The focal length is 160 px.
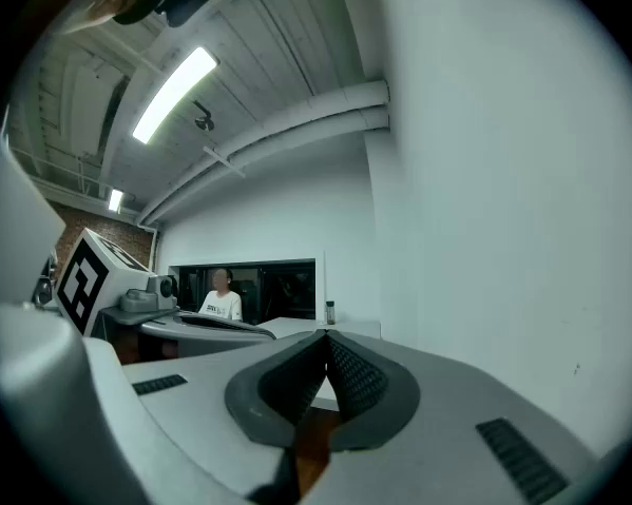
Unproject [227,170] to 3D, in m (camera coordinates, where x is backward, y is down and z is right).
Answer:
(-1.655, -0.975, -1.065)

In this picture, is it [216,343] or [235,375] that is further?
[216,343]

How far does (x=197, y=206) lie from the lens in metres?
2.628

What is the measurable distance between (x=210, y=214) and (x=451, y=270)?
306.6cm

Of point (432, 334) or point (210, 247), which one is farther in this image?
point (210, 247)

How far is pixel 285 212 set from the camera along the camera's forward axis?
1.825 metres

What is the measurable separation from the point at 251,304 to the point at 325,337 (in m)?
2.315

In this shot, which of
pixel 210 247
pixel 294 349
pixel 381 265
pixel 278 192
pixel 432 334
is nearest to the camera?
pixel 294 349

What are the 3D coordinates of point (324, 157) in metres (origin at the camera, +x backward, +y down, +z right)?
(-1.789, -1.171, 0.094)

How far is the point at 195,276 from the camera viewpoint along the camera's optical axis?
273.9 centimetres

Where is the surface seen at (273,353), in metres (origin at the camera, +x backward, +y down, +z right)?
(-0.075, 0.053, -0.023)

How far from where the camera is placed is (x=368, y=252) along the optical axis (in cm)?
140.8

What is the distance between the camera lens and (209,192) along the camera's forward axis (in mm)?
2523

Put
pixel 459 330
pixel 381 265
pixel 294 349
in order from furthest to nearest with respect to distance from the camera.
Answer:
pixel 381 265, pixel 459 330, pixel 294 349

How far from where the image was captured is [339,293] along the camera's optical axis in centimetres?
144.2

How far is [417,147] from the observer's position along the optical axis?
654 millimetres

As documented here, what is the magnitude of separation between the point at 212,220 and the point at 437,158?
112.25 inches

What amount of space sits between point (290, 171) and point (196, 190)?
4.773 ft

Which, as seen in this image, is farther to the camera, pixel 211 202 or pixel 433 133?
pixel 211 202

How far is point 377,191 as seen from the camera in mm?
1095

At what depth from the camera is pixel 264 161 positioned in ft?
6.581

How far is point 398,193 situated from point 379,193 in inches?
5.47

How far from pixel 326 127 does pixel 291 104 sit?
1.146 ft
